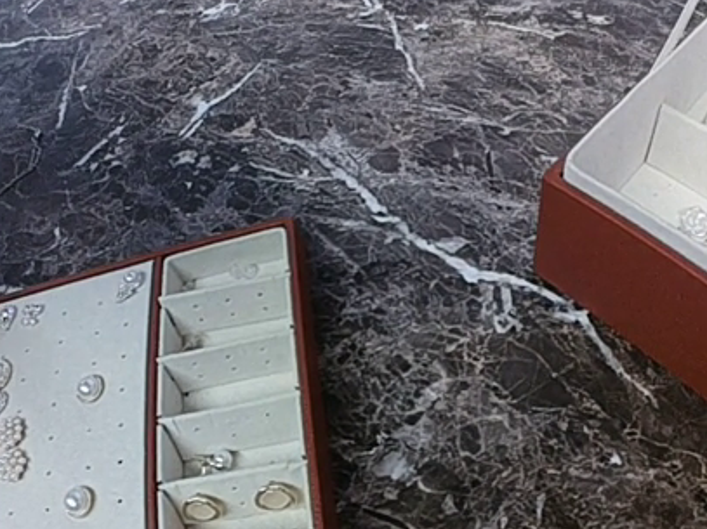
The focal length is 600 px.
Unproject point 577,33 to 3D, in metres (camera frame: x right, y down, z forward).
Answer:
(0.131, -0.138, 0.317)

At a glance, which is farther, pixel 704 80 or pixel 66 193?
pixel 66 193

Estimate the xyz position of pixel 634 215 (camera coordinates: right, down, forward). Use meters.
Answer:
(0.086, -0.016, 0.168)

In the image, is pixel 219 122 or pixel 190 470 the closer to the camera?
pixel 190 470

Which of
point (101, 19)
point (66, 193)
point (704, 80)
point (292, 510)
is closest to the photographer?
point (292, 510)

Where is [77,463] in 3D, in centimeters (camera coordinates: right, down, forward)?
(-10.2, 7.2, 19.4)

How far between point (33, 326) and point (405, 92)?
21.8cm

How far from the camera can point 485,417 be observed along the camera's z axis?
20.2cm

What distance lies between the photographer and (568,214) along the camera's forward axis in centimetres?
18.7

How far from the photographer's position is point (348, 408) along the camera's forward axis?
21.3 centimetres

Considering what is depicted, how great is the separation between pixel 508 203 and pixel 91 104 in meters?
0.283

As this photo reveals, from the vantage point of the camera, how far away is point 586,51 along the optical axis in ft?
1.008

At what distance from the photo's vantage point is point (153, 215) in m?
0.291

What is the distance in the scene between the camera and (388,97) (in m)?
0.309

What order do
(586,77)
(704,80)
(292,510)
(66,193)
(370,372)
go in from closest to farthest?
1. (292,510)
2. (370,372)
3. (704,80)
4. (586,77)
5. (66,193)

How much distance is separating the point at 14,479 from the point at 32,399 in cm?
3.5

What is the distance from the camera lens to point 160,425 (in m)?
0.199

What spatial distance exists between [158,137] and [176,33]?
11.9cm

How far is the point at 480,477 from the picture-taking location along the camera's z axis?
19.0cm

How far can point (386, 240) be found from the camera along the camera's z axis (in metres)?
0.254

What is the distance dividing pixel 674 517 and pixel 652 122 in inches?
6.13

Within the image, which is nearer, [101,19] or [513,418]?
[513,418]

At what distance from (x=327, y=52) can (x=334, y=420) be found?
0.227 m
